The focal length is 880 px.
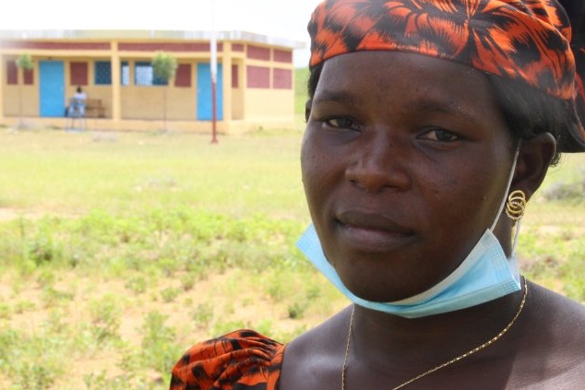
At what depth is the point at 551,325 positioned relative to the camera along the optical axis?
1.44 m

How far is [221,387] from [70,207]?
376 inches

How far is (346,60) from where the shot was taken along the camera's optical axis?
137cm

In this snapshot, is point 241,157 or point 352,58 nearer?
point 352,58

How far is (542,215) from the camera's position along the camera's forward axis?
10.5 m

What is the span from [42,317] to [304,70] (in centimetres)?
3544

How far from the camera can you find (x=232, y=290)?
6546 mm

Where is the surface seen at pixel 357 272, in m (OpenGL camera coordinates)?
(0.10, -0.12, -1.36)

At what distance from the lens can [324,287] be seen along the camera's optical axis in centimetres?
648

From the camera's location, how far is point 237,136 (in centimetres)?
2780

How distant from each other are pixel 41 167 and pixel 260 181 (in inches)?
189

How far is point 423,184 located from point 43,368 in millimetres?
4067

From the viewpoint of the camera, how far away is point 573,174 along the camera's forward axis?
1279cm

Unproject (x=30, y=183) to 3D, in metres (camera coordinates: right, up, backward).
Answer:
(-4.02, 0.18, -13.63)

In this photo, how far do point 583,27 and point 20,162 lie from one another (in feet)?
56.7

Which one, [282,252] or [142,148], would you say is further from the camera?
[142,148]

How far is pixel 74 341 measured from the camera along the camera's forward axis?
5385 millimetres

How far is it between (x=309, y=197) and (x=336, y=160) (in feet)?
0.33

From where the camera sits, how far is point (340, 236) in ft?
4.53

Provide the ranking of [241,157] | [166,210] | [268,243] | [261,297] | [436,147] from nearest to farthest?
[436,147] → [261,297] → [268,243] → [166,210] → [241,157]

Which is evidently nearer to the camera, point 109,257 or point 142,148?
point 109,257

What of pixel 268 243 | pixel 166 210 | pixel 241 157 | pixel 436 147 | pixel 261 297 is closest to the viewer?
pixel 436 147

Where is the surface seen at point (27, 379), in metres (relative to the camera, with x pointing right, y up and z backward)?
(-1.44, -1.00, -4.82)
